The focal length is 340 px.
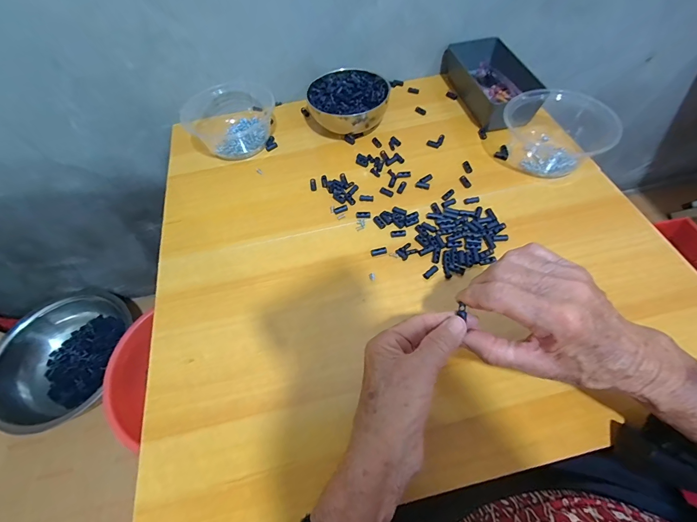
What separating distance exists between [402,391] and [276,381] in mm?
156

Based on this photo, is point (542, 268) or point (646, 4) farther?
point (646, 4)

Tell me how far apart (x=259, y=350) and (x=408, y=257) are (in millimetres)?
199

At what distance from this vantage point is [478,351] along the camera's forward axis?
10.36 inches

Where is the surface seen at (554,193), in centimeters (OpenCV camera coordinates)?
(26.9, -8.9, 44.2)

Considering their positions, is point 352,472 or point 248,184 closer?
point 352,472

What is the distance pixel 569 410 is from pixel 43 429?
1.02 m

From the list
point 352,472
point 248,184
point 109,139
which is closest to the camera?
point 352,472

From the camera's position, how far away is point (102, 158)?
0.60 m

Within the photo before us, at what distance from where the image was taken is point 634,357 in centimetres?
23.1

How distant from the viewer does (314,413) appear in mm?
314

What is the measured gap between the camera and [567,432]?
298mm

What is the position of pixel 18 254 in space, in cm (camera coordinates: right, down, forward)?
(-73.7, -1.4, 75.5)

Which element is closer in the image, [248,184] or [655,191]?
[248,184]

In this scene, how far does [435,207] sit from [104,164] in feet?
1.94

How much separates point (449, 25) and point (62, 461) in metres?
1.15

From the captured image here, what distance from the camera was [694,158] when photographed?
104.7 centimetres

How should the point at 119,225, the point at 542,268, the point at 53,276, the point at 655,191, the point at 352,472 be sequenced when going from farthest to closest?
1. the point at 655,191
2. the point at 53,276
3. the point at 119,225
4. the point at 542,268
5. the point at 352,472

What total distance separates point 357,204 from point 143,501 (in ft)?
1.23

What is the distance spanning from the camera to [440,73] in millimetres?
609

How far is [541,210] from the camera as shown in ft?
1.41

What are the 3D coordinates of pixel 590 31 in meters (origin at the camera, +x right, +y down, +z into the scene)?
(0.439, -0.417, 0.613)

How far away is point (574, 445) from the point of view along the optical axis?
29.2cm
